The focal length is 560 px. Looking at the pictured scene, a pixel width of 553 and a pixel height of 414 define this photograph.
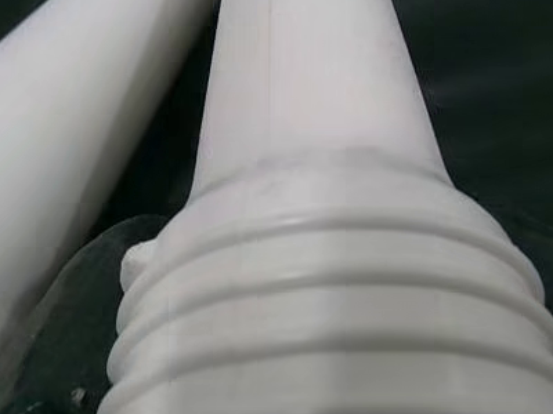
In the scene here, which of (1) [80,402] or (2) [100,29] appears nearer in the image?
(1) [80,402]

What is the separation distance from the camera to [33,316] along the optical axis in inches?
2.52

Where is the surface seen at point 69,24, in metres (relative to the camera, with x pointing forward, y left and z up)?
(0.108, 0.041, 0.037)

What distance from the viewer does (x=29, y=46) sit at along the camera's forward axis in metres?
0.102

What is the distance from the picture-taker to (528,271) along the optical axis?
64mm

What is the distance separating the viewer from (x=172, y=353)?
0.058 m

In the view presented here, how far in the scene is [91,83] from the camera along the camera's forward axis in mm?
101

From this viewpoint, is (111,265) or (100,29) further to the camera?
(100,29)

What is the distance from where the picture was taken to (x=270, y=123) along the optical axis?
69 mm

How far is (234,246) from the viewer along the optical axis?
0.193ft

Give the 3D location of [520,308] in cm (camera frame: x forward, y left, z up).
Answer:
(6.1, -2.6, -1.1)

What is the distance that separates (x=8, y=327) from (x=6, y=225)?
15 millimetres

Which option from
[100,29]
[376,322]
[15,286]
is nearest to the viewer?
[376,322]

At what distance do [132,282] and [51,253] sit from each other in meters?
0.026

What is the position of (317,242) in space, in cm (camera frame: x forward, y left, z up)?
(5.8, -0.4, -0.4)

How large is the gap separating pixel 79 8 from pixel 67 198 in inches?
1.81

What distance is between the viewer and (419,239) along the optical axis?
59mm

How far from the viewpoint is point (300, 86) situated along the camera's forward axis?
0.073m

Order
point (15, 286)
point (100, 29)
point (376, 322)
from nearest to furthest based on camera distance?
point (376, 322)
point (15, 286)
point (100, 29)

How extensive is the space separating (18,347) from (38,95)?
4.9 cm

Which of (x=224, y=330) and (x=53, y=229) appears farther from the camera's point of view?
(x=53, y=229)

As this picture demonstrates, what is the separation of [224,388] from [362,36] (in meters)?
0.055

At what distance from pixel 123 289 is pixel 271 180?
0.075 ft
